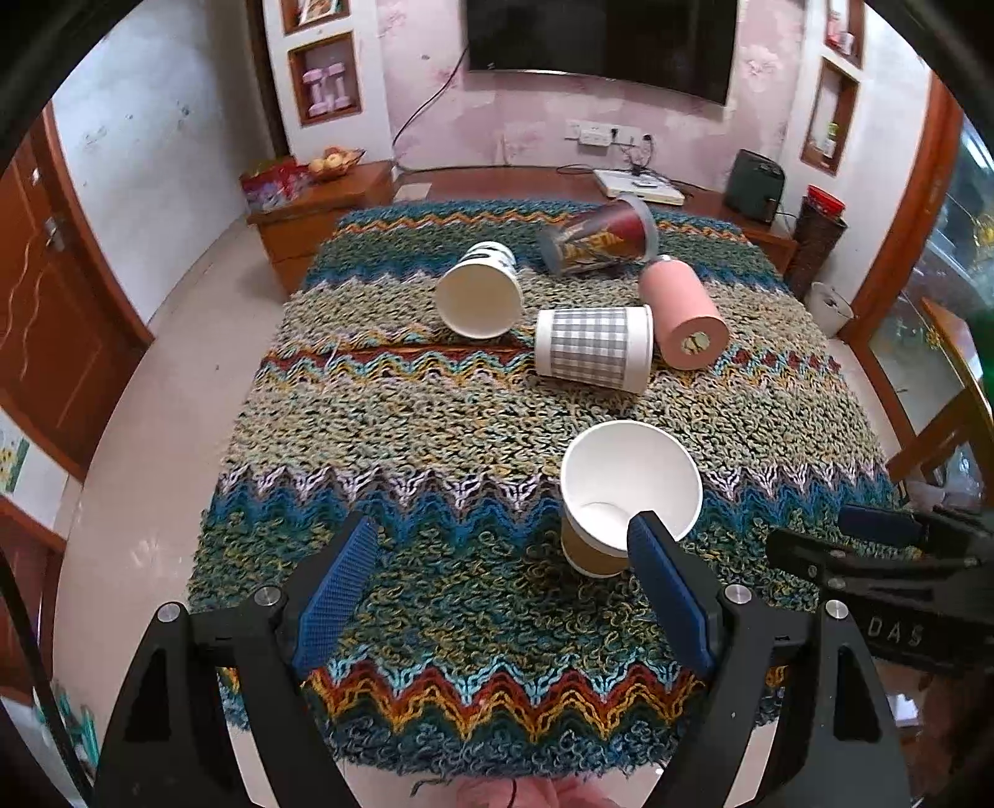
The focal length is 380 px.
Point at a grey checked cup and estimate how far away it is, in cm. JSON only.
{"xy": [594, 358], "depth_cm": 26.5}
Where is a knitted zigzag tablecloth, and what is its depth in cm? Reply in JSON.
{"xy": [435, 423], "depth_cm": 28.9}
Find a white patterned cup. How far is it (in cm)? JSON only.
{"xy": [479, 289], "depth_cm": 30.0}
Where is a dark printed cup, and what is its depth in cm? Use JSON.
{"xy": [597, 243], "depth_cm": 35.8}
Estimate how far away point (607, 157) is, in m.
1.342
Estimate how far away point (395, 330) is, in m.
0.349
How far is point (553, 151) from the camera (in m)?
1.342
